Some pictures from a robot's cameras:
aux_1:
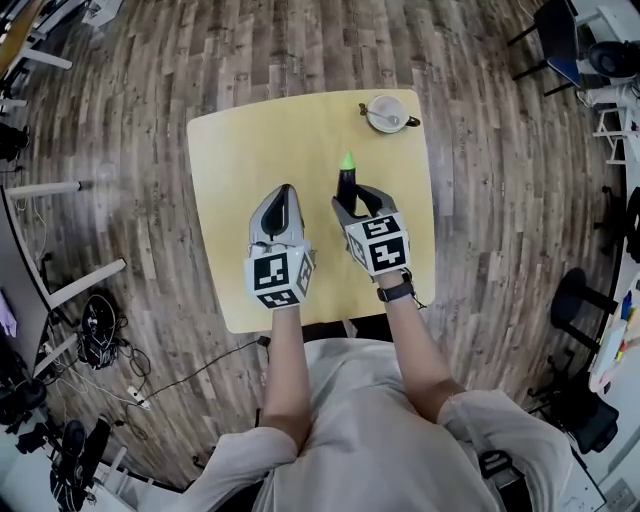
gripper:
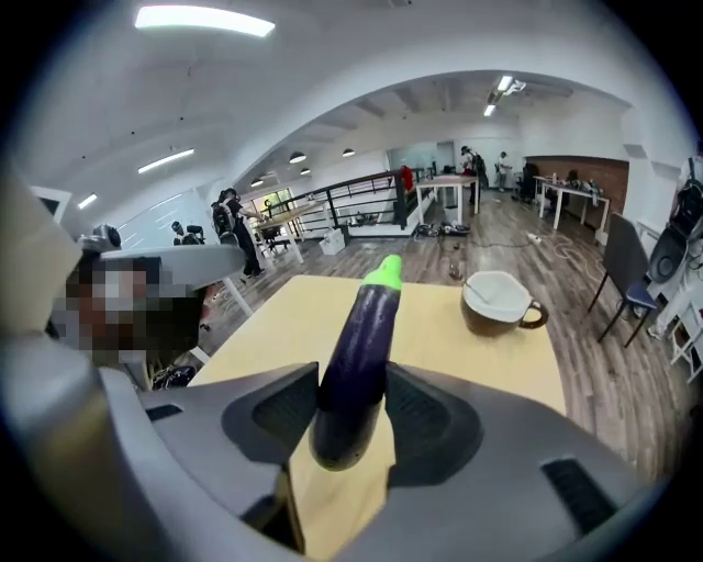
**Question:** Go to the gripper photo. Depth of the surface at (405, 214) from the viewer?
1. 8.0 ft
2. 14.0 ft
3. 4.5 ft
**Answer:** 1

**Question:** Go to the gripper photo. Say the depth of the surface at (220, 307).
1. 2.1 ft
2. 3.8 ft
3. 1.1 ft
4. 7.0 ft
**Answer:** 4

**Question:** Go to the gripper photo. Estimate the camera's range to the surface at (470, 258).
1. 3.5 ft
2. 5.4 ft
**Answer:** 2

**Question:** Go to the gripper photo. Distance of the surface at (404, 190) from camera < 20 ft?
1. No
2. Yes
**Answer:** 2

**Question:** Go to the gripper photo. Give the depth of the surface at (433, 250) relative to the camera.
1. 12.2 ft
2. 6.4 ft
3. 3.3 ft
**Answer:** 2

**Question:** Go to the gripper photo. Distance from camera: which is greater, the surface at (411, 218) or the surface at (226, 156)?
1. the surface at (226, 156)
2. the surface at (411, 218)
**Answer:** 1

